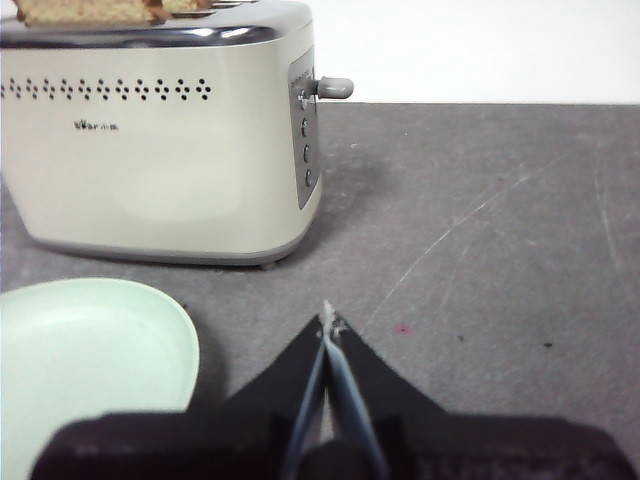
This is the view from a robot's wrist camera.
please estimate depth for point (608, 404)
In cm, please. Answer in JSON.
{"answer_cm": 24.8}
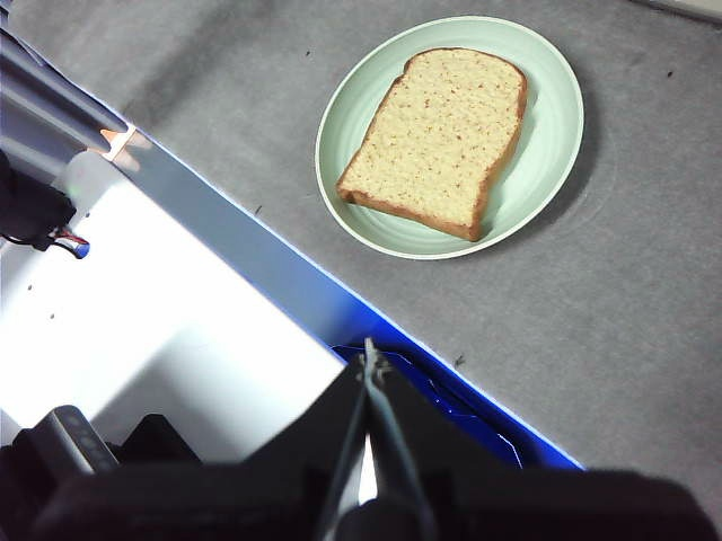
please estimate depth for point (604, 188)
In cm, please. Answer in JSON.
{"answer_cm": 34.7}
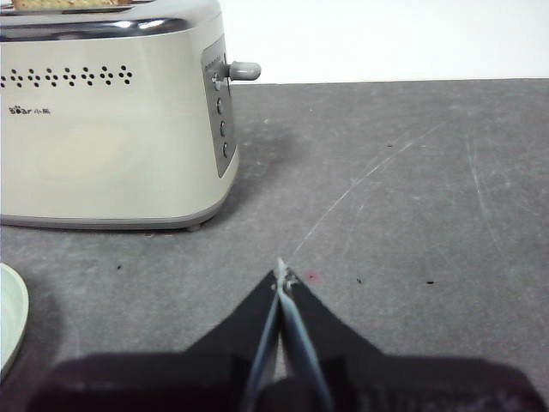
please estimate depth for point (329, 27)
In cm, please. Answer in JSON.
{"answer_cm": 68.2}
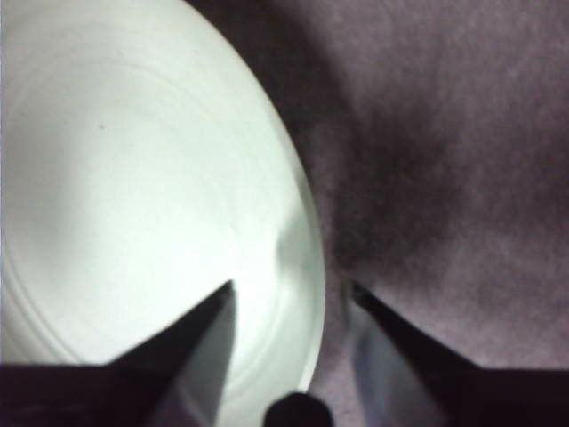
please estimate depth for point (480, 82)
In cm, please. Answer in JSON.
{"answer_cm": 11.4}
